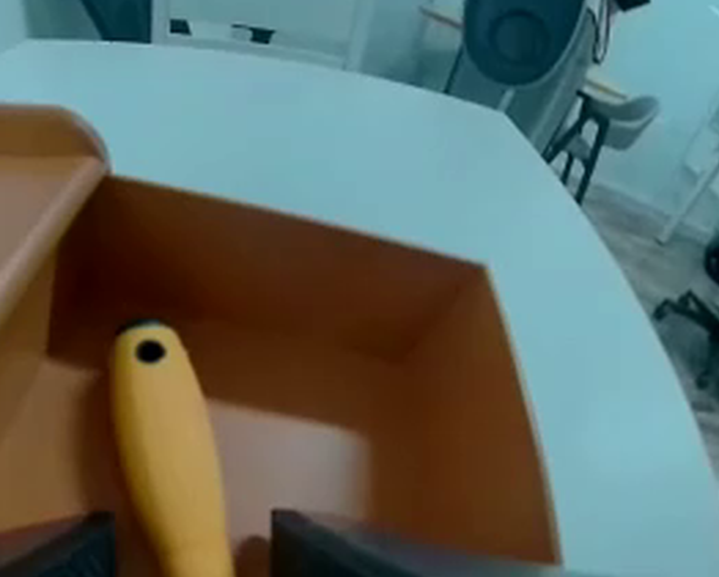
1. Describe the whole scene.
An open orange-brown box sits on a pale table, with a yellow-orange handle with a dark hole near its end lying inside it. Dark gripper tips show at the bottom edge. Chairs and other furniture are visible in the room behind.
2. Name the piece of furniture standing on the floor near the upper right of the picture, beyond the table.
It is a chair with dark legs.
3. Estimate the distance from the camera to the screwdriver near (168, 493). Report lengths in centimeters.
roughly 8.2cm
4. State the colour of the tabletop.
The tabletop looks white with a pale blue tint.
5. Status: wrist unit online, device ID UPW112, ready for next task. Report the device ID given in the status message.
UPW112
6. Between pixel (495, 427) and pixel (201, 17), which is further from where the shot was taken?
pixel (201, 17)
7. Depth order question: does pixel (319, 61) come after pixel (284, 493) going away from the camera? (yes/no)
yes
